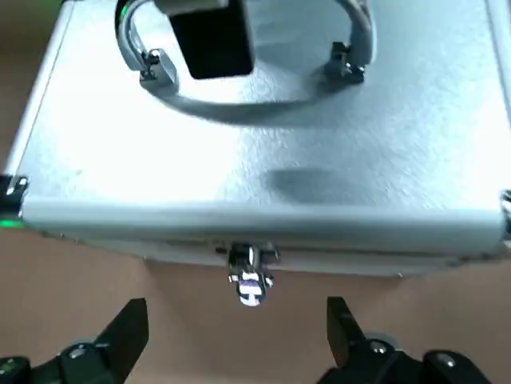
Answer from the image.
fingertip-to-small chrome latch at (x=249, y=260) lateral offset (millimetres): 5 to the right
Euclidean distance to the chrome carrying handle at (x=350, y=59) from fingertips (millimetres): 126
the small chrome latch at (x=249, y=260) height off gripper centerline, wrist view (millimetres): 20 up
